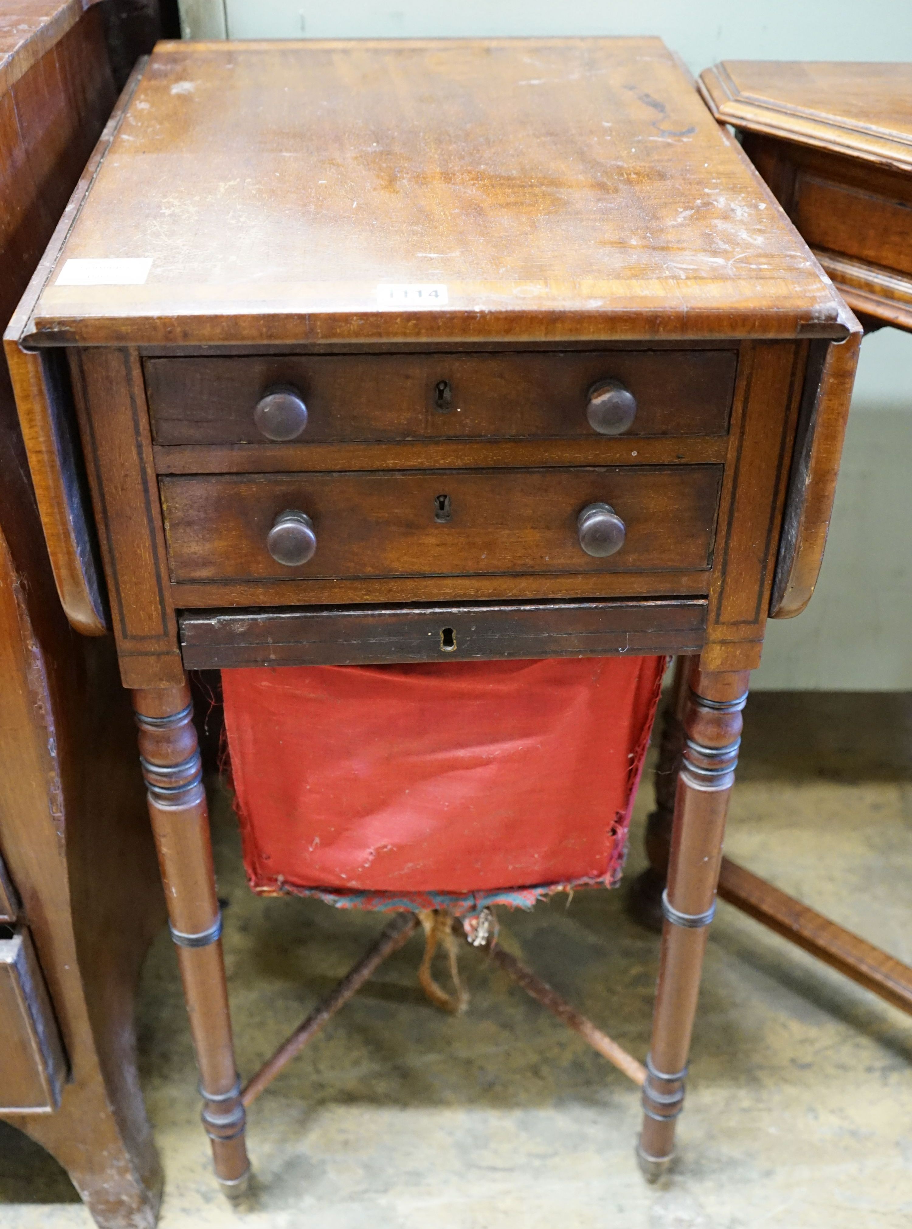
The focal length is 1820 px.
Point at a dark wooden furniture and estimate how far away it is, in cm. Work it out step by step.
Pixel: (428, 409)
Edge pixels: (325, 48), (651, 1175)
Apparent span = √((651 - 325)² + (1175 - 48)²) = 1173 px
Physical span ≈ 72.3 cm
Distance = focal length × physical span / apparent span = 1820 × 72.3 / 1173 = 112.2 cm
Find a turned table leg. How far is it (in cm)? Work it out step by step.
Pixel: (192, 912)
Edge pixels: (159, 691), (236, 1192)
Apparent span = √((236 - 159)² + (1192 - 691)²) = 507 px
Physical span ≈ 35.6 cm
Distance = focal length × physical span / apparent span = 1820 × 35.6 / 507 = 127.8 cm
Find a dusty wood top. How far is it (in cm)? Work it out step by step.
Pixel: (424, 205)
Edge pixels: (86, 199), (775, 205)
Apparent span = √((775 - 86)² + (205 - 199)²) = 689 px
Physical span ≈ 43.0 cm
Distance = focal length × physical span / apparent span = 1820 × 43.0 / 689 = 113.6 cm
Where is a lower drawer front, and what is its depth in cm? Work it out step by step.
Pixel: (440, 520)
Edge pixels: (165, 525), (716, 510)
Apparent span = √((716 - 165)² + (525 - 510)²) = 551 px
Physical span ≈ 34.1 cm
Distance = focal length × physical span / apparent span = 1820 × 34.1 / 551 = 112.6 cm
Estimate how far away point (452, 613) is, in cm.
116.4
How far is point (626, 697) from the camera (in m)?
1.287
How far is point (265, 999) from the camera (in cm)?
162.2
